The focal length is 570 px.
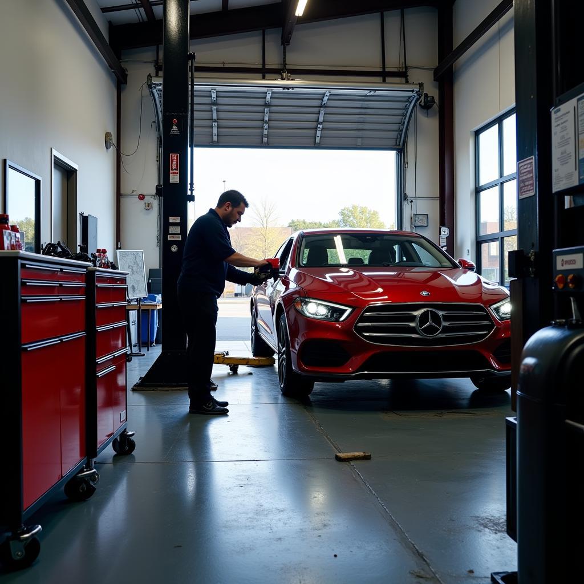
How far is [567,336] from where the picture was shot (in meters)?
1.37

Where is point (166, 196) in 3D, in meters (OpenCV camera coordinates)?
(-1.24, -0.95, 5.67)

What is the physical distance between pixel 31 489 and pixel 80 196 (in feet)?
25.2

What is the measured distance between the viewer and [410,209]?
41.2 ft

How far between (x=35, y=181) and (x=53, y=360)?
5299 millimetres

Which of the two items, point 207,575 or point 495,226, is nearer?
point 207,575

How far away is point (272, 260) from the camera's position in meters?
4.62

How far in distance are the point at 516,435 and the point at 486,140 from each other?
1046cm

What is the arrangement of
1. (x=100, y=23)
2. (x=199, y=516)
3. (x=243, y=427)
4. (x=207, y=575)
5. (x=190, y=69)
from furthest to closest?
(x=100, y=23)
(x=190, y=69)
(x=243, y=427)
(x=199, y=516)
(x=207, y=575)

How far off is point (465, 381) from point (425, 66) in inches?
357

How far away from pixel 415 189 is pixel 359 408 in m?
9.09

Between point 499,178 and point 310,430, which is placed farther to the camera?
point 499,178

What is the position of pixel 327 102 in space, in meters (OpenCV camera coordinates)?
(0.75, -3.97, 12.05)

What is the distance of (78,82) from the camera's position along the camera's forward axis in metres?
8.73

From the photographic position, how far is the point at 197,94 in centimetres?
1161

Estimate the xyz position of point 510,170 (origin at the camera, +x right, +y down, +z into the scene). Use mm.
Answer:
(3886, -2169, 10211)

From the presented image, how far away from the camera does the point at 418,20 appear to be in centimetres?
1250

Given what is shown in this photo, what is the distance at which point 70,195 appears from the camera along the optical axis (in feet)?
28.2

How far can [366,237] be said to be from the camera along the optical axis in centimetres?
542

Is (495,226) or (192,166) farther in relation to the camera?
(495,226)

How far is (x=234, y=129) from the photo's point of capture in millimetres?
12422

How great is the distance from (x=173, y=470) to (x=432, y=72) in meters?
11.8

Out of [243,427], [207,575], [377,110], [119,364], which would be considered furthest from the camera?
[377,110]
